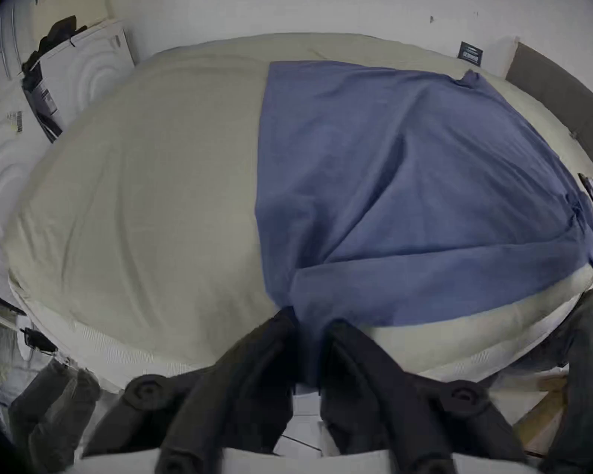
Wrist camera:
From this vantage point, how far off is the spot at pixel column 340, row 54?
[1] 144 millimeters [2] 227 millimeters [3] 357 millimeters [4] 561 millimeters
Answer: [3] 357 millimeters
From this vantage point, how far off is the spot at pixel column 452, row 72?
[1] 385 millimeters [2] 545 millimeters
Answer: [1] 385 millimeters
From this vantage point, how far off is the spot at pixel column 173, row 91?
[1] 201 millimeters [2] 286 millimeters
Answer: [2] 286 millimeters
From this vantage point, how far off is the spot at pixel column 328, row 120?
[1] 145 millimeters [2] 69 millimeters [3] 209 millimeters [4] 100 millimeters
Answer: [3] 209 millimeters
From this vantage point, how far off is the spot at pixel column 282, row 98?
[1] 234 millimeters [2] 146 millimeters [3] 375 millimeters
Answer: [1] 234 millimeters
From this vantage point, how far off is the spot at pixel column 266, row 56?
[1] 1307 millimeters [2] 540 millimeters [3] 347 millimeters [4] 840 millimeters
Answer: [3] 347 millimeters
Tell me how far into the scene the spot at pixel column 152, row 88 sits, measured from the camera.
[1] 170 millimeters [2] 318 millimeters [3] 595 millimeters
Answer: [2] 318 millimeters
